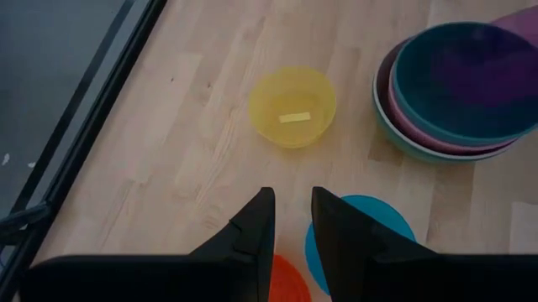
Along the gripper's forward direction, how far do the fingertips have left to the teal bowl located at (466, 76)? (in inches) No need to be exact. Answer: ~8 inches
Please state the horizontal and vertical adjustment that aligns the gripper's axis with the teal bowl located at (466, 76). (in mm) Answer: right: 200 millimetres, then up: 35 millimetres
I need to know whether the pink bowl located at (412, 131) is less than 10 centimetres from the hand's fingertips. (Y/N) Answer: N
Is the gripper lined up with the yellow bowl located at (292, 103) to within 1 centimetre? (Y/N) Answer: N
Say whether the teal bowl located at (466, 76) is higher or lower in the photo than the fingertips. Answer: higher
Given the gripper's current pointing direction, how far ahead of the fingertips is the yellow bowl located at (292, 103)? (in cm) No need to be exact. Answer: ~32 centimetres
